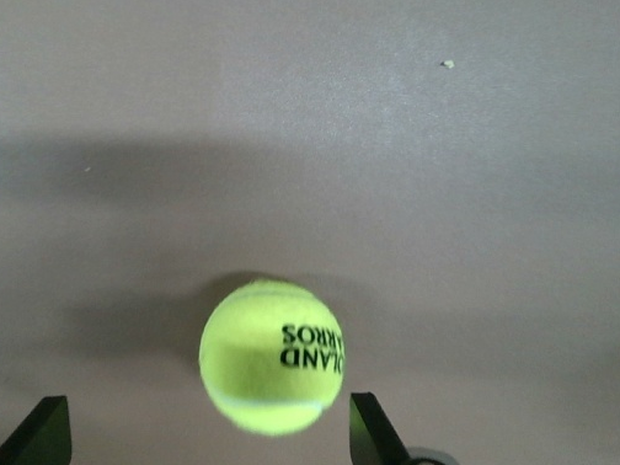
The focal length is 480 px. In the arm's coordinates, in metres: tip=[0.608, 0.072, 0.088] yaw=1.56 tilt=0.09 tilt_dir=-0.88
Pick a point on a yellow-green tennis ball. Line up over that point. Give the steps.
Yellow-green tennis ball: pixel (272, 354)
Spot straight below the gripper: (220, 361)
Gap right in the image ≈ 0.021 m
Gap up in the image ≈ 0.004 m
Image right, in the arm's axes = (cos(yaw), sin(yaw)) = (cos(1.56), sin(1.56)) = (0.011, 1.000)
Image up, in the arm's axes = (-sin(yaw), cos(yaw)) = (-1.000, 0.011)
Move = gap right × image right + gap up × image up = 0.021 × (0.011, 1.000) + 0.004 × (-1.000, 0.011) = (-0.004, 0.021) m
Goal = tip + move = (0.608, 0.072) + (-0.004, 0.021) = (0.604, 0.093) m
Length of the move = √((-0.004)² + 0.021²) = 0.021 m
Lined up already (within 0.02 m)? 0.021 ≥ 0.02, so no
